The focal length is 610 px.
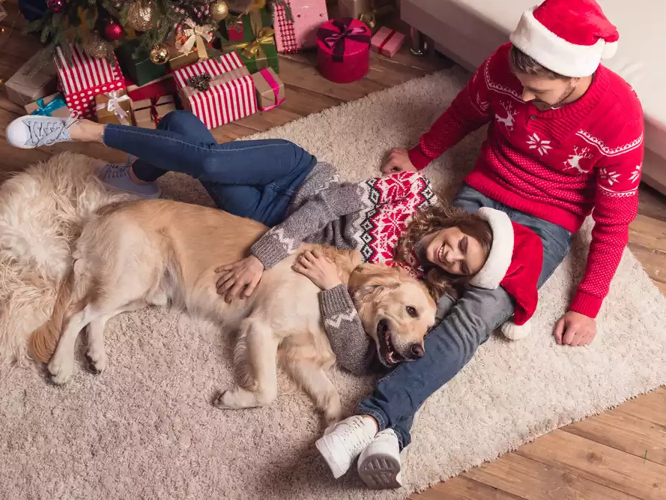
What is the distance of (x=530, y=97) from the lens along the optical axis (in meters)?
2.07

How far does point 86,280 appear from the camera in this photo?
2.27 meters

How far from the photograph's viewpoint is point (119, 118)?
9.37 ft

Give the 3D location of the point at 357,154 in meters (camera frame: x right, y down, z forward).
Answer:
(0.12, -0.46, 2.90)

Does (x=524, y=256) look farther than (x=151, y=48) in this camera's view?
No

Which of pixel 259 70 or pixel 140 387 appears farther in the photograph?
pixel 259 70

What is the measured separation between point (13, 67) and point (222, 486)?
7.99 feet

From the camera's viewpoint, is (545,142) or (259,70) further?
(259,70)

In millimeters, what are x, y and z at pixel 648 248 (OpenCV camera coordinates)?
(1412, -7, 2692)

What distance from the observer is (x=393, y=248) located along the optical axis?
2.25 meters

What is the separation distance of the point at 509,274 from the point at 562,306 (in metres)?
0.47

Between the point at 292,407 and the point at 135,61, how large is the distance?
5.88 feet

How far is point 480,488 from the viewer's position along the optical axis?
2.11 metres

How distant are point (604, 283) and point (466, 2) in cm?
139

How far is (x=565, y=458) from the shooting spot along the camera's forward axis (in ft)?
7.14

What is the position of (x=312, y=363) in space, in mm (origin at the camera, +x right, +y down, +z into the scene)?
(-73, 415, 2210)

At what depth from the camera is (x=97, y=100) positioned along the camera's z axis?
288 centimetres

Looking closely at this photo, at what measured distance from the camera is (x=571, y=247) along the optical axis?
2651 millimetres

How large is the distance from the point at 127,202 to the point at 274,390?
913 mm

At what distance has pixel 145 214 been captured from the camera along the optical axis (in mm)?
2210

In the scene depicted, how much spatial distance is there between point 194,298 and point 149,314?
0.87 ft
